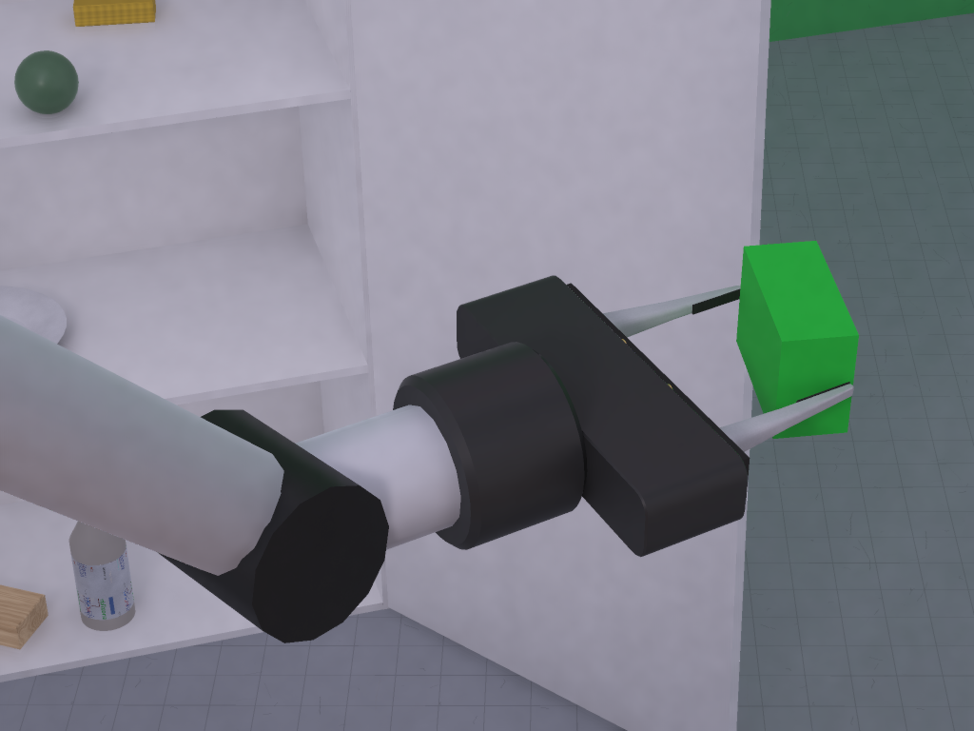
**What's farther from the viewpoint: the surface at (777, 396) or the surface at (418, 547)?**
The surface at (418, 547).

**What depth would a depth sensor at the camera report for the block located at (795, 332)? I need it in cm.**
About 88.3 cm.

**Which is farther out, the surface at (659, 535) or the surface at (148, 339)?**
The surface at (148, 339).

**is the surface at (648, 521) closer than 40 cm to the camera**
No.

**What is the depth value of the surface at (772, 431)? I need it in cm.**
About 87.1 cm.

**How far is the surface at (492, 331) from me, looking through this camera? I need it in cm.**
About 89.9 cm.

**If you measured straight from the block located at (795, 332) to the surface at (659, 535) with a ruler, what would you get? I need it in cm.**
About 11.0 cm.

